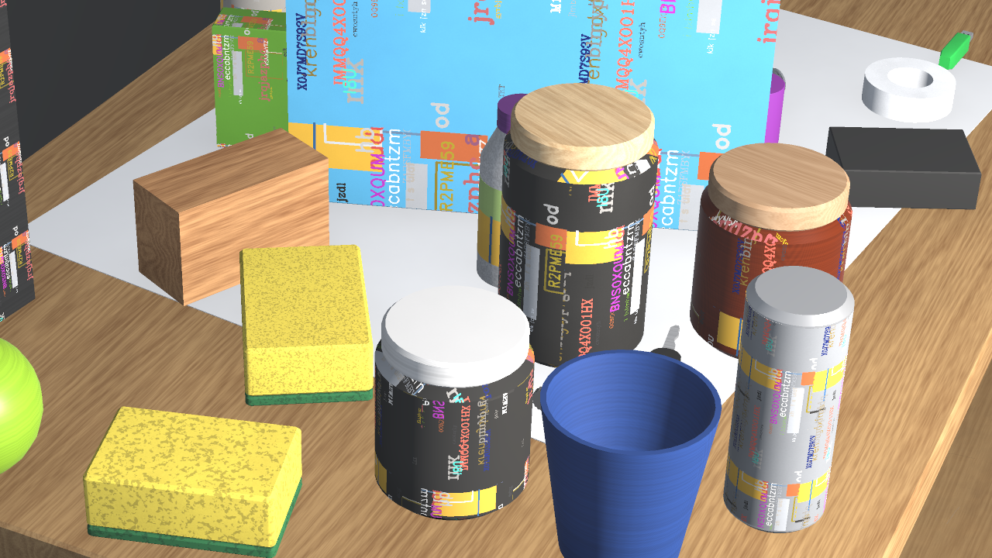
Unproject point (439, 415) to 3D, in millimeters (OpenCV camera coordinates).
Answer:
(-28, 68, 1055)

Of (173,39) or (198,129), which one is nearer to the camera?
(198,129)

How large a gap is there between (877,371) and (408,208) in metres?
0.323

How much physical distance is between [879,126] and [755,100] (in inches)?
8.32

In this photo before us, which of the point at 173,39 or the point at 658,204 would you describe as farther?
the point at 173,39

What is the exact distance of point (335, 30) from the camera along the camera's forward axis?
1.301 m

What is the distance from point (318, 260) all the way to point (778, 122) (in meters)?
0.371

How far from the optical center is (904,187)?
4.510 feet

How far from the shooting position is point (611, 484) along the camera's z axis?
1.015 m

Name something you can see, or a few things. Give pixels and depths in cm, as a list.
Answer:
- sponge (305, 325): 117.7 cm
- cup (623, 483): 101.3 cm

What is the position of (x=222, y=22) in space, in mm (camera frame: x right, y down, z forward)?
(-177, -166, 1380)

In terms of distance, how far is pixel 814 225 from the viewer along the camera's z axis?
117.8 centimetres

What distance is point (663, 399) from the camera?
107.7cm

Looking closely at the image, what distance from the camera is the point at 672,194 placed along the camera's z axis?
4.389 feet

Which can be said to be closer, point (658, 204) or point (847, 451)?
point (847, 451)

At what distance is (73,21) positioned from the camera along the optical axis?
5.758 ft

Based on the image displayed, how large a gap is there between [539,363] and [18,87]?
0.667 m

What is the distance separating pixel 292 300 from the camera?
119.8 cm
